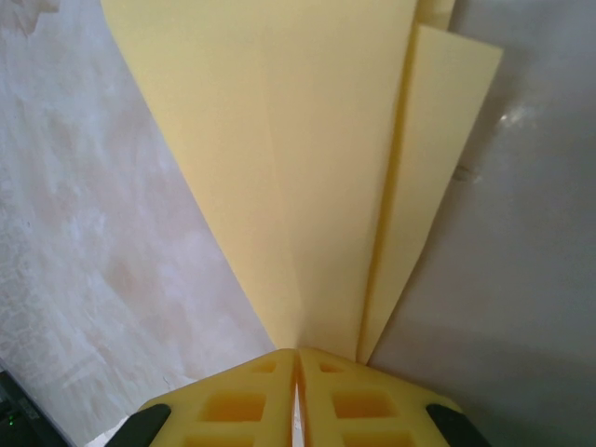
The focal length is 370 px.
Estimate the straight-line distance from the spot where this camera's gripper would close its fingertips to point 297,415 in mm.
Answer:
14

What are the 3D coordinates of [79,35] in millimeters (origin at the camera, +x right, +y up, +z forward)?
(-73, 64, 121)

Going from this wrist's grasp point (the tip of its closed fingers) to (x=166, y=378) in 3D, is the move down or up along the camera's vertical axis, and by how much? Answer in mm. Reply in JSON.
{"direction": "down", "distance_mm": 25}

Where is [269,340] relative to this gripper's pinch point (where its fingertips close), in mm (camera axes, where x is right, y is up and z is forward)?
(-8, 5, 5)

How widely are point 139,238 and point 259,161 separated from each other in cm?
6.7

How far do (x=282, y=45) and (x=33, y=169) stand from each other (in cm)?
16.6

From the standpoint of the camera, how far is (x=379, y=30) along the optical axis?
0.198 ft

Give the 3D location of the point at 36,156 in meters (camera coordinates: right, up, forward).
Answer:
(-0.125, 0.034, 0.173)

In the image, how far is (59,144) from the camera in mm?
153

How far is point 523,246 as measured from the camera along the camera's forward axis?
5.5cm

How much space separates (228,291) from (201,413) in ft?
0.144

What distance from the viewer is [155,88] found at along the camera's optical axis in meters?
0.103

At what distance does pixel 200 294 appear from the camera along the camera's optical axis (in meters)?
0.113

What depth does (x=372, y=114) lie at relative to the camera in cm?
6.6

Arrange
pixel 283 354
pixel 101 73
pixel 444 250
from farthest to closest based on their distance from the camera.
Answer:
pixel 101 73 → pixel 283 354 → pixel 444 250

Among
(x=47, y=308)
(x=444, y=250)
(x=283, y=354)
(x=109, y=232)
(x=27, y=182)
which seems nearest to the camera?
(x=444, y=250)

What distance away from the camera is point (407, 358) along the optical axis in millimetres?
72

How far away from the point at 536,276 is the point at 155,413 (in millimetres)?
65

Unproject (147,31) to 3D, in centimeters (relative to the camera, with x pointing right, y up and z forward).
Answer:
(-4.1, 5.3, 9.8)

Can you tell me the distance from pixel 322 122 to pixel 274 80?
0.049ft

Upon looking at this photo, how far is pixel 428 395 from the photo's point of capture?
66 mm

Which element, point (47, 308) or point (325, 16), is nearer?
point (325, 16)

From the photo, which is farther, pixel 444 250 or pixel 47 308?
pixel 47 308

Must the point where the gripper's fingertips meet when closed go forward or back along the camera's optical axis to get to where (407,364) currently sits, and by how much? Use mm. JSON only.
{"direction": "back", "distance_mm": 21}

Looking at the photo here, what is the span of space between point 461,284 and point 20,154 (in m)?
0.216

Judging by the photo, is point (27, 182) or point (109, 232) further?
point (27, 182)

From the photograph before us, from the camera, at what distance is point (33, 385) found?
0.310 m
